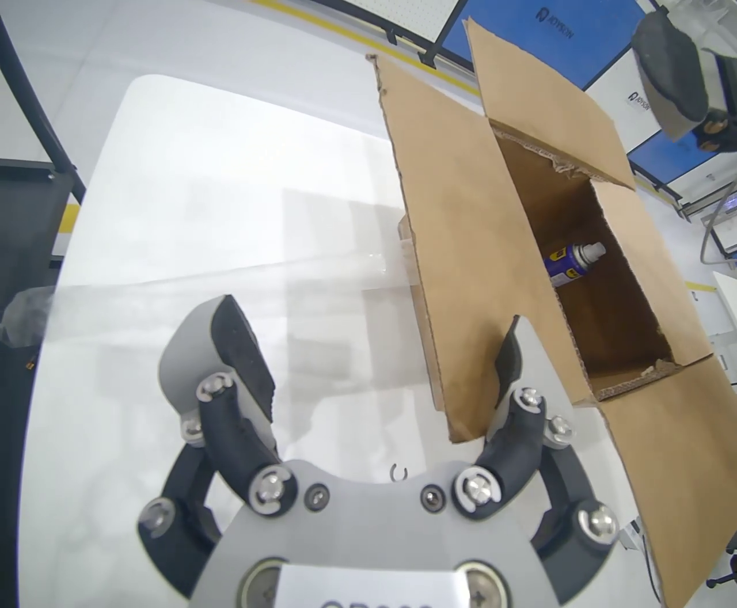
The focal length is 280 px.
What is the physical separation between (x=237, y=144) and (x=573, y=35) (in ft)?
9.342

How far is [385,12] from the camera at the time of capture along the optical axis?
168.6 cm

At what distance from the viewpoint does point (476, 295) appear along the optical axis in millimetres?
146

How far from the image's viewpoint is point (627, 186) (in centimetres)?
34.5

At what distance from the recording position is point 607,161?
1.066 ft

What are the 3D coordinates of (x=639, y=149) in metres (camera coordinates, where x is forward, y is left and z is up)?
(2.830, -2.957, 1.739)

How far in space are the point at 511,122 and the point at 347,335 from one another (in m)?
0.255

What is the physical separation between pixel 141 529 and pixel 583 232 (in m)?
0.468

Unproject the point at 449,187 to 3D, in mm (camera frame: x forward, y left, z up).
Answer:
(166, -45, 70)

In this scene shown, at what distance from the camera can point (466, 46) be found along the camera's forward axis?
6.261 feet

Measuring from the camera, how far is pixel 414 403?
287 millimetres

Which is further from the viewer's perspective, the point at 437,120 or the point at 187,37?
the point at 187,37

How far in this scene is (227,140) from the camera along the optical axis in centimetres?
30.3

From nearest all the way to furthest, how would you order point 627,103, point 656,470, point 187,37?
point 656,470 < point 187,37 < point 627,103

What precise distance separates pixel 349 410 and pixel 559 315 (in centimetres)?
18.9

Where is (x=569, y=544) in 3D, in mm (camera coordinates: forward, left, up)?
(57, -43, -54)

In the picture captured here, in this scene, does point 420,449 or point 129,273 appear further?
point 420,449

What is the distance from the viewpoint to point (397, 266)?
34.3 cm

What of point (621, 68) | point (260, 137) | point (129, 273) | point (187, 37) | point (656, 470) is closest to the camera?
point (656, 470)

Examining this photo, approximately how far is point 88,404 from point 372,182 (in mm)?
368

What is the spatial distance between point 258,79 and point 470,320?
5.332ft

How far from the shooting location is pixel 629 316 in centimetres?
31.0
